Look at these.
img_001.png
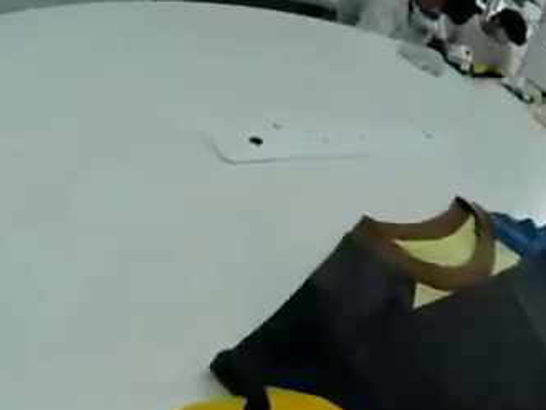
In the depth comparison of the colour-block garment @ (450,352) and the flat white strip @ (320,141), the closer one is the colour-block garment.
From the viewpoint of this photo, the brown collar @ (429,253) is 19.5 centimetres away.
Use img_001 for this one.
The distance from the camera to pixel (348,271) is 16.0 centimetres.
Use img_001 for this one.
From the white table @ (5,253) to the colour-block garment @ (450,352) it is 21.4 centimetres.
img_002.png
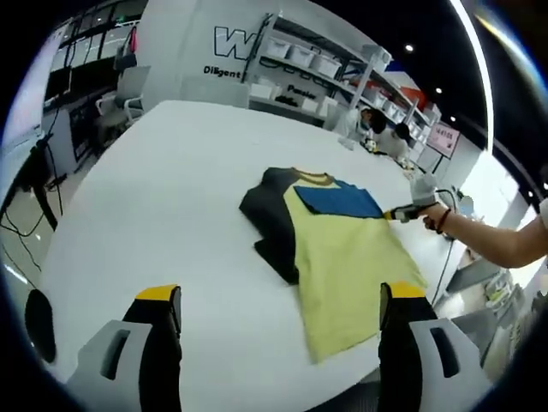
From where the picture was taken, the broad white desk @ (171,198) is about 27.8 centimetres away.
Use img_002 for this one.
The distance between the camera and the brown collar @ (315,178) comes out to 49.7 centimetres.
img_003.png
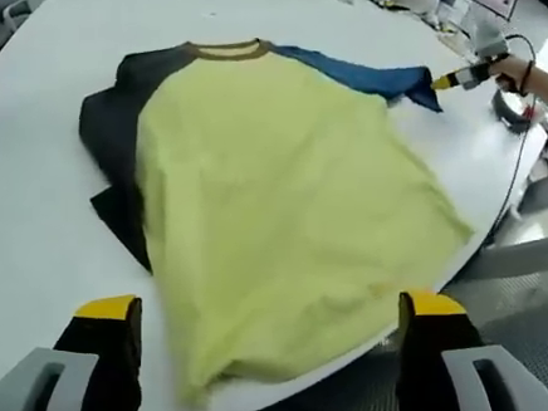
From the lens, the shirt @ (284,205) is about 22.8 centimetres away.
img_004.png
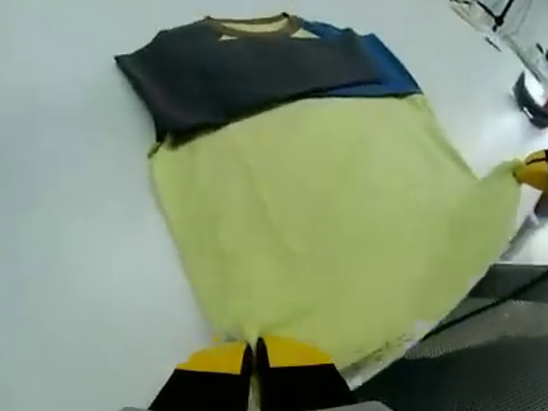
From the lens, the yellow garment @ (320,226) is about 22.0 centimetres away.
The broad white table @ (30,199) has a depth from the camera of 17.0 centimetres.
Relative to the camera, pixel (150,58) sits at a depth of 25.4 centimetres.
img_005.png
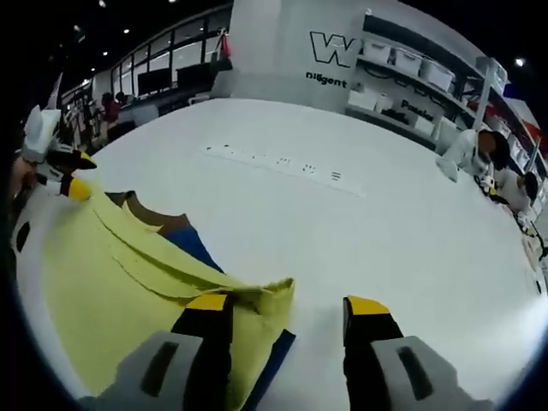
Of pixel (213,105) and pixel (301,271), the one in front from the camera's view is pixel (301,271).
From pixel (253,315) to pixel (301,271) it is 5.6 centimetres.
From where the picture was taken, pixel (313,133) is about 40.4 centimetres away.
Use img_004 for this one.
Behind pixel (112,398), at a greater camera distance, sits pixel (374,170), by 12.8 centimetres.
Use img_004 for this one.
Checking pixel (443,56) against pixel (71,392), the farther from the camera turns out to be pixel (443,56).
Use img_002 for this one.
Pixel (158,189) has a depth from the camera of 27.9 centimetres.
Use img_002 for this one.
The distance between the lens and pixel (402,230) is 46.3 centimetres.
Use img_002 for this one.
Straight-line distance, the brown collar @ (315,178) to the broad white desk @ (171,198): 36.9 centimetres.
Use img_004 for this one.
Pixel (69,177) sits 18.8 centimetres from the camera.
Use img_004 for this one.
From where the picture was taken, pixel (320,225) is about 22.1 centimetres away.
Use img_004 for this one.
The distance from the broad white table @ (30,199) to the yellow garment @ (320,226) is 23.9 centimetres.
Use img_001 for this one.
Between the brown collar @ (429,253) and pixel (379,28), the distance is 140.4 centimetres.
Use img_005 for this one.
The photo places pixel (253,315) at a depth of 10.7 centimetres.
